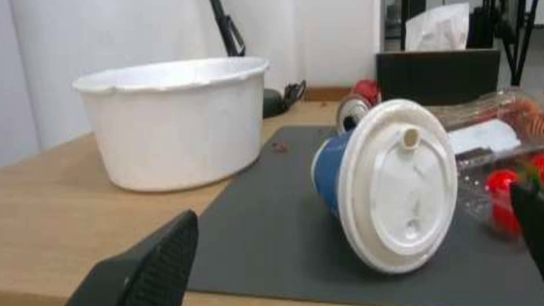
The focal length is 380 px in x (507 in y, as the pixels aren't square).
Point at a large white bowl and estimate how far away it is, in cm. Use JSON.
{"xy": [173, 118], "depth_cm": 37.9}
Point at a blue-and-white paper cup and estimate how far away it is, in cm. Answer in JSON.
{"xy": [382, 185], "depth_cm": 24.0}
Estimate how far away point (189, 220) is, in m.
0.112
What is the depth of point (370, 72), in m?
0.795
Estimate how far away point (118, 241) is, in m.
0.327
